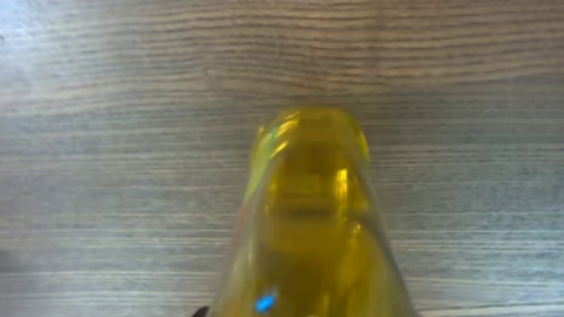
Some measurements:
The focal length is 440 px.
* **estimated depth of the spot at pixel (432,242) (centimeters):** 21.9
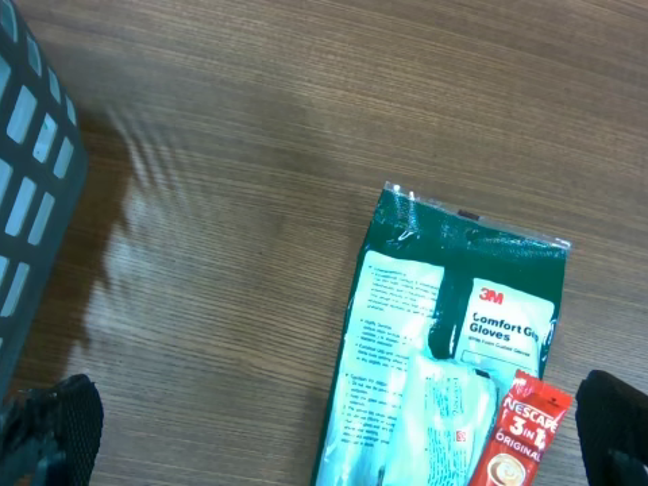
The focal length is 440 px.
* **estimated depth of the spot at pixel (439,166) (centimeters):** 30.9
